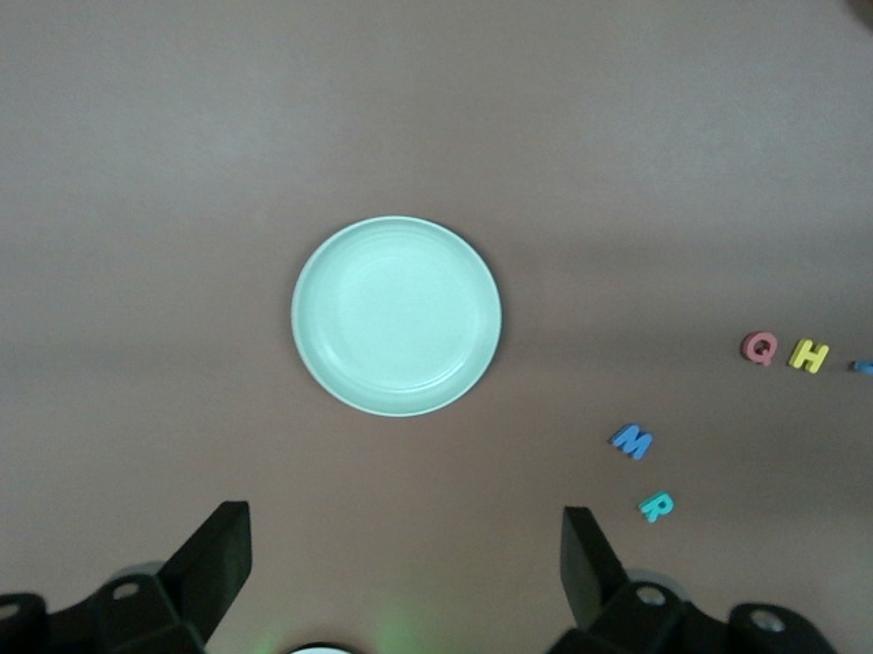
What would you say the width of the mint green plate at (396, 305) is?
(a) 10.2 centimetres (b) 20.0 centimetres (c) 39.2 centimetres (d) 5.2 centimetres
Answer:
(b)
